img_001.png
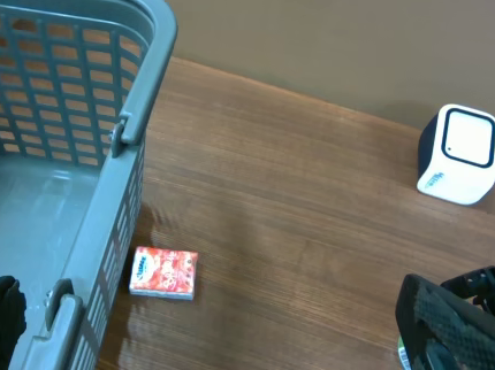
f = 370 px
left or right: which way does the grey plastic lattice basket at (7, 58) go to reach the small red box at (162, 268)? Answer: right
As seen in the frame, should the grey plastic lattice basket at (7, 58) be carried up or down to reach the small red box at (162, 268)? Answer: down
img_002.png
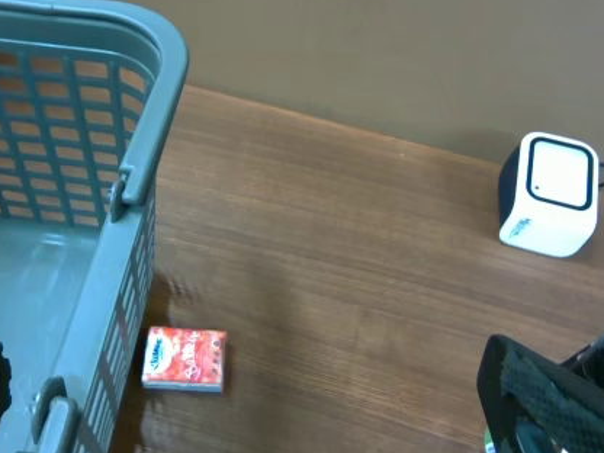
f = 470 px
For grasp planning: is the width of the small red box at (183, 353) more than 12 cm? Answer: No.
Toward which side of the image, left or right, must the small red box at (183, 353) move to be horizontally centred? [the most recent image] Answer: right
